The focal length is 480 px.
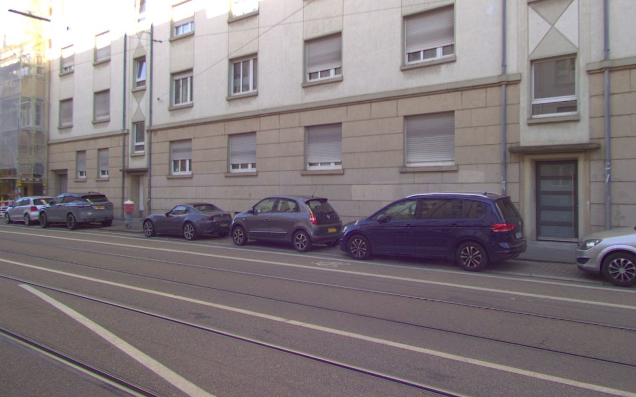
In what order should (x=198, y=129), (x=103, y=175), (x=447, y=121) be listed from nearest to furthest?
1. (x=447, y=121)
2. (x=198, y=129)
3. (x=103, y=175)

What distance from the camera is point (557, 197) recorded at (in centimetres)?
1356

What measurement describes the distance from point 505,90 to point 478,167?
2248 millimetres

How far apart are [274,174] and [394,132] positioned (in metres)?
5.39

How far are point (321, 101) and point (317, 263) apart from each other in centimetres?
790

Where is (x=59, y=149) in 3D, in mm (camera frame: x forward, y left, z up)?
(29611, 16166, 2954)

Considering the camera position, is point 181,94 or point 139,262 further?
point 181,94

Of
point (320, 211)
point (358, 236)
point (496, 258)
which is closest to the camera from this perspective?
point (496, 258)

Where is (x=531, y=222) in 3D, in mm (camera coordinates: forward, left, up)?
(13714, -5931, -644)

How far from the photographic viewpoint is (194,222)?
16184 mm

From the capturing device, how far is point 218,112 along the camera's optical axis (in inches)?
824

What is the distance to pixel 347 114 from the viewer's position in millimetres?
16956

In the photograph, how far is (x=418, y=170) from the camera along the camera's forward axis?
15.3 metres

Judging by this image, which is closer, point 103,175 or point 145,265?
point 145,265

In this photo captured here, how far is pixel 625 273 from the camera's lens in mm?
8889

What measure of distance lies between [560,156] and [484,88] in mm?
2798

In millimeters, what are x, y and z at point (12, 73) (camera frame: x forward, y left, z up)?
(29661, 19291, 7647)

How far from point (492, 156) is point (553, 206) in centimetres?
209

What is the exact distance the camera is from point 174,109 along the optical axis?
22.7 m

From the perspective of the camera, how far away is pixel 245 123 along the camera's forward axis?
1998 cm

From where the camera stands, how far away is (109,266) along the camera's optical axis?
999 cm

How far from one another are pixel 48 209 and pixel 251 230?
13.0 metres

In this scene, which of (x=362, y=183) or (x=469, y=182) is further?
(x=362, y=183)
